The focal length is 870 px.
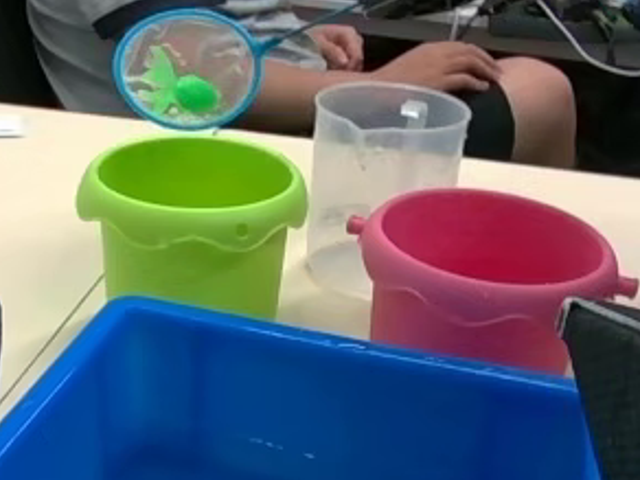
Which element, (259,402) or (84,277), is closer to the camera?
(259,402)

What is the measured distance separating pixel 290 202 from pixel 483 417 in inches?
6.46

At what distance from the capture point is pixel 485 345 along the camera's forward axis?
37.5cm

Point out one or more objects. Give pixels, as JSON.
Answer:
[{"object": "clear cup", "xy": [389, 172]}]

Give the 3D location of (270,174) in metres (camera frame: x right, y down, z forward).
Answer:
(-0.030, -0.037, 0.493)

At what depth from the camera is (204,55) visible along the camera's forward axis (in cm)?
46.6

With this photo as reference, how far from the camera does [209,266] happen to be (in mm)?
423

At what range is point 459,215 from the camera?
1.518ft

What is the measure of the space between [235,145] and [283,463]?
22.3cm

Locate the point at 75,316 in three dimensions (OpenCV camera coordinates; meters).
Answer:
(-0.143, 0.044, 0.490)

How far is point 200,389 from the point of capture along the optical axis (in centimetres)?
34.4

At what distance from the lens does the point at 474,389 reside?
0.322 meters

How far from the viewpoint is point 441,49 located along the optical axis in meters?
1.044

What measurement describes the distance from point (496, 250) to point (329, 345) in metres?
0.165

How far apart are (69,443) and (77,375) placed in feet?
0.082

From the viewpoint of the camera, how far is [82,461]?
0.319m
